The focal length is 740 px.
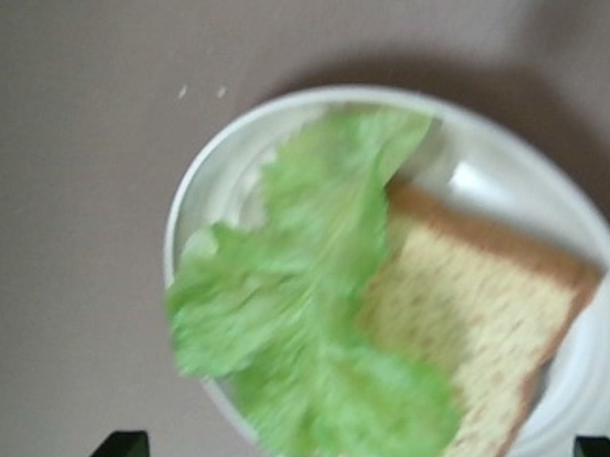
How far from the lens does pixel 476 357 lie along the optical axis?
10.75 inches

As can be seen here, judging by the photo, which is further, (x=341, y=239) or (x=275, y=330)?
(x=275, y=330)

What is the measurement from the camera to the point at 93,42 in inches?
12.80

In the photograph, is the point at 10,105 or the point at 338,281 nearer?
the point at 338,281

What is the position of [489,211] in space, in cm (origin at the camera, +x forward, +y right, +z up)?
(26.1, 6.7, 0.6)

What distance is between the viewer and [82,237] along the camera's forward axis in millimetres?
385

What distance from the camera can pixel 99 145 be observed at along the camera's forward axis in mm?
351

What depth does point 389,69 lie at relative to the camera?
10.38 inches

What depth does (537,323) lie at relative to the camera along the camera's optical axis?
0.256m

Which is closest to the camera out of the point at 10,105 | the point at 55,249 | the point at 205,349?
the point at 205,349

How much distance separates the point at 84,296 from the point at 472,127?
0.251 metres

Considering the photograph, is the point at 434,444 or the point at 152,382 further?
the point at 152,382

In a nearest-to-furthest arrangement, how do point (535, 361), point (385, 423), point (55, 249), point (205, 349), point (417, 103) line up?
point (417, 103) → point (535, 361) → point (385, 423) → point (205, 349) → point (55, 249)

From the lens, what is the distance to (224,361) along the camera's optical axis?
308 mm

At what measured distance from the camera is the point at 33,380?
46.3cm

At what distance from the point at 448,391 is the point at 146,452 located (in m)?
0.152

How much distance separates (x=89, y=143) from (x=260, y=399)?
0.142 metres

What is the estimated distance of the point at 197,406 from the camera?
404 millimetres

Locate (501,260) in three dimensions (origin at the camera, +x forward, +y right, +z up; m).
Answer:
(0.253, 0.069, -0.012)

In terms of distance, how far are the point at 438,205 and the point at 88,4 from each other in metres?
0.171

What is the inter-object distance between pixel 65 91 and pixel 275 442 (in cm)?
18.1

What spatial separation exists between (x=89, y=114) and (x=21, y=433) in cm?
24.8

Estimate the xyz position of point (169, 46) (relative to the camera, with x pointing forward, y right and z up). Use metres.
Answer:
(0.307, -0.054, 0.075)
